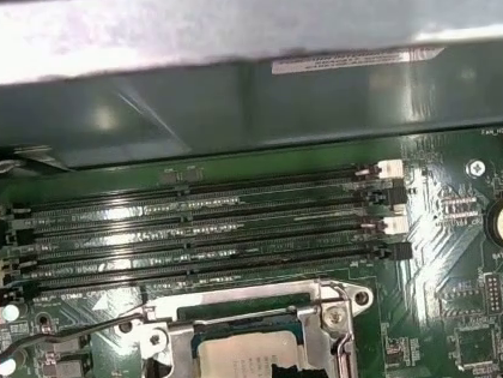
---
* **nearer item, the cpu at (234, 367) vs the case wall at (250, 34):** The case wall.
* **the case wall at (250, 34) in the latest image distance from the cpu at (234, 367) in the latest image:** 16.2 cm.
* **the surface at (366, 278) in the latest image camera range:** 18.9 cm.
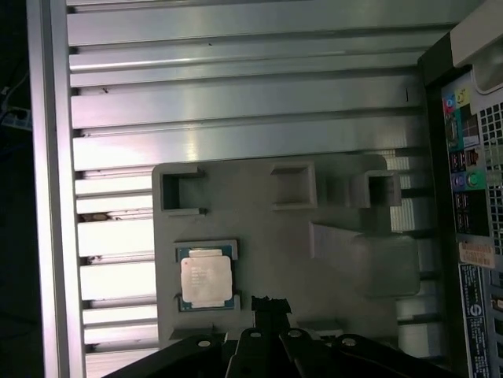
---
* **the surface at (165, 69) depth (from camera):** 29.4 cm.
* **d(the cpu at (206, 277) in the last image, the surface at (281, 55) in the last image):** 21.7 cm.
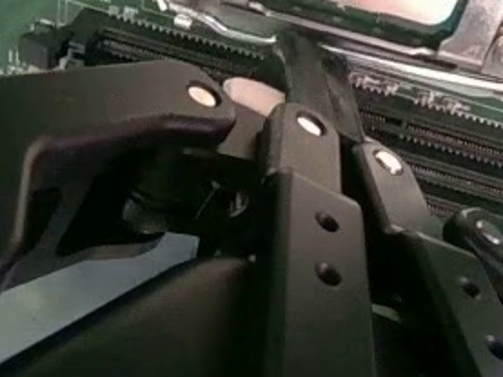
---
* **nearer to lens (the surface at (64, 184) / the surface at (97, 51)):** The surface at (64, 184).
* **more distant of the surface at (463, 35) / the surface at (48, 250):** The surface at (463, 35).
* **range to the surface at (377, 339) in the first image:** 18.8 cm.
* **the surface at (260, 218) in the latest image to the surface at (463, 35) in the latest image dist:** 7.0 cm.
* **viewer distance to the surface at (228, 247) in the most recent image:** 10.6 cm.
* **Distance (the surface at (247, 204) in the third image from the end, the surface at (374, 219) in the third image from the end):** 5.0 cm.
